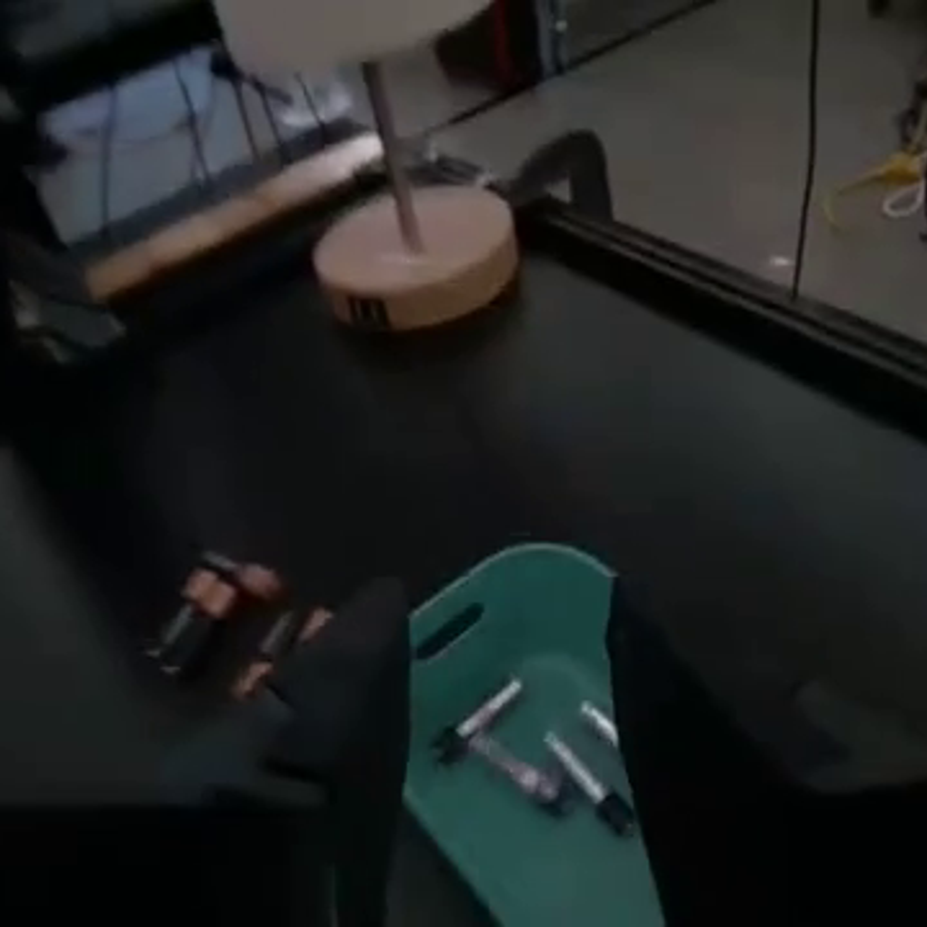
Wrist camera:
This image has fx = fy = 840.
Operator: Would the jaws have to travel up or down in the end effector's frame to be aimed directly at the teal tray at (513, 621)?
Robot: For pointing at the teal tray at (513, 621), the required vertical shift in the end effector's frame is down.
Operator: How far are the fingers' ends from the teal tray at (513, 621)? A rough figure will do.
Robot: Right now, the teal tray is 23 cm from the gripper tips.
